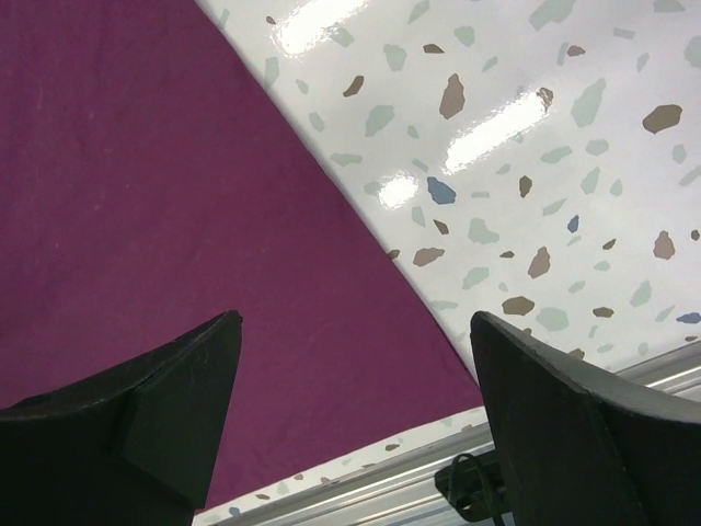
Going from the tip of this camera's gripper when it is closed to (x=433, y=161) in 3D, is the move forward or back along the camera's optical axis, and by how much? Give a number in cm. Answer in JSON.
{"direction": "forward", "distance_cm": 10.1}

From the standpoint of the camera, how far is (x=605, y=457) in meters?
0.068

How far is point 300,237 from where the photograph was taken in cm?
27.8

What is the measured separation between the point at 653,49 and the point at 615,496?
235 mm

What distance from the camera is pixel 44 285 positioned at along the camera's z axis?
0.310 metres

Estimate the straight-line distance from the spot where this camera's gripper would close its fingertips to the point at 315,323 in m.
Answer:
0.165

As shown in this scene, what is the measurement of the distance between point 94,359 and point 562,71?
0.383 meters

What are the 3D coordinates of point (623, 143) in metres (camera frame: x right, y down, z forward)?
(0.148, -0.071, 0.238)

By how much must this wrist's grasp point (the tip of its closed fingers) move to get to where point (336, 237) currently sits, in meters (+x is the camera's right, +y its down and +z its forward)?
(-0.013, -0.039, 0.127)

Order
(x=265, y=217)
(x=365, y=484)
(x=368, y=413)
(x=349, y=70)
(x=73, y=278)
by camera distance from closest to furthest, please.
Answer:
(x=349, y=70) < (x=265, y=217) < (x=73, y=278) < (x=368, y=413) < (x=365, y=484)

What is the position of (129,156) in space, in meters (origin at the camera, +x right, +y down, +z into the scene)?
(-0.139, -0.069, 0.259)

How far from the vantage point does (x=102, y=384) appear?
0.083m

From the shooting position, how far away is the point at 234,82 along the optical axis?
0.772ft

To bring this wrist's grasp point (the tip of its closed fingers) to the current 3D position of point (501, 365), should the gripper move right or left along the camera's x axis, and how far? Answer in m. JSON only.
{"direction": "right", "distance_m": 0.040}

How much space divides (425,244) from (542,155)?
86 millimetres

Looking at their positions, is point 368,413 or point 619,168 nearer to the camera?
point 619,168

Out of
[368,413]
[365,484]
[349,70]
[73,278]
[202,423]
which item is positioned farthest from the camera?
[365,484]

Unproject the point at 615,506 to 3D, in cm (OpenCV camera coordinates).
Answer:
(4.1, 3.8, 6.9)

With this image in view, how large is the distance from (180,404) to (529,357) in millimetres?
81

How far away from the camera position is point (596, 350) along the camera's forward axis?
307 millimetres

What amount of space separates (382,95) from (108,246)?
0.207 m

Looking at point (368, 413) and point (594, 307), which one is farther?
point (368, 413)

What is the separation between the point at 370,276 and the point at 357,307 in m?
0.026

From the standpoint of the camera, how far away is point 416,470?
38.0cm

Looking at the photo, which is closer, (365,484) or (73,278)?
(73,278)

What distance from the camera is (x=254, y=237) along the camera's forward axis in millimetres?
280

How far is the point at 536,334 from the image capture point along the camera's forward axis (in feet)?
0.997
